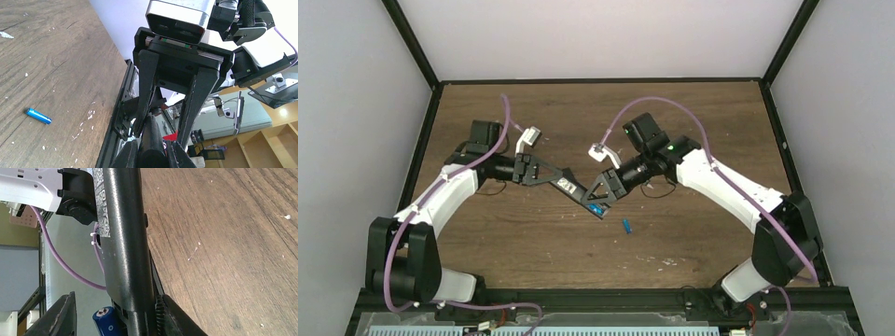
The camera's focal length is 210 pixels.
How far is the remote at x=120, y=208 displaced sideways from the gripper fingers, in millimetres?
Left by 2 millimetres
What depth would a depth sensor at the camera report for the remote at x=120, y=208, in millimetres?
74 millimetres
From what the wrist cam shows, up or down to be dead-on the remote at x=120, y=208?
Up
